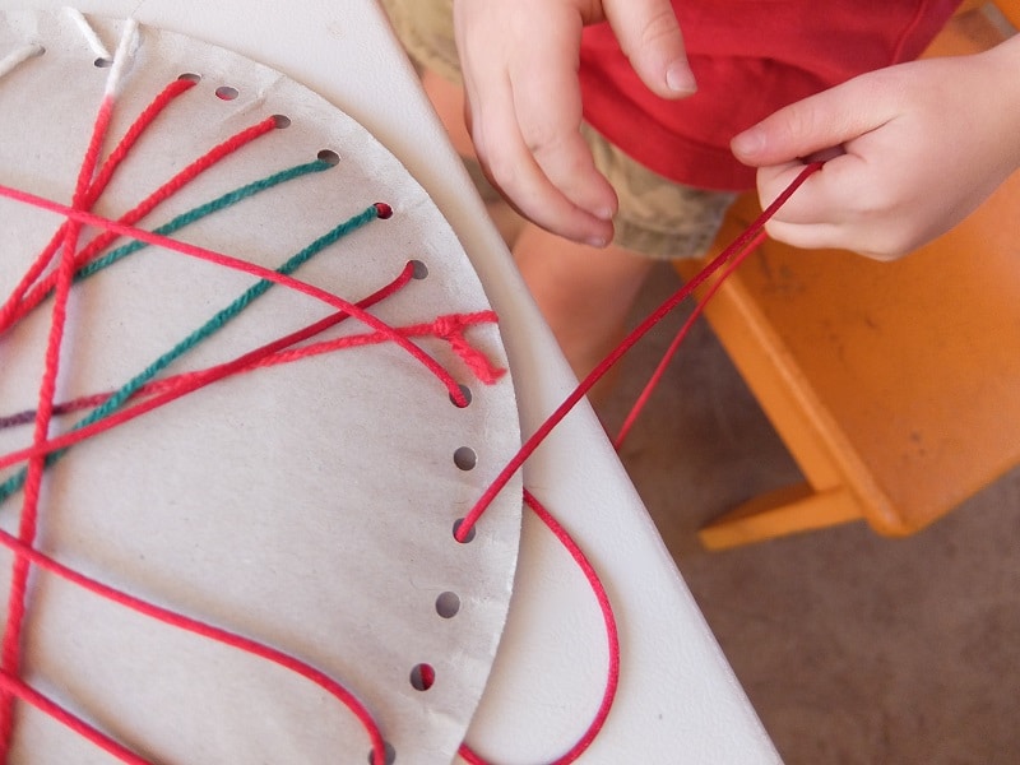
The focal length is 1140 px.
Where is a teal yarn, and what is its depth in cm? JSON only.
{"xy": [203, 213], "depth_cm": 34.0}
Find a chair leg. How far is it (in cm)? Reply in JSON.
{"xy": [780, 515], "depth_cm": 65.4}
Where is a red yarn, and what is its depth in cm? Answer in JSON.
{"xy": [621, 351], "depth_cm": 36.3}
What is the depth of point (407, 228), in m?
0.367
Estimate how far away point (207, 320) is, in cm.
32.5
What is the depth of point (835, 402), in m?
0.553
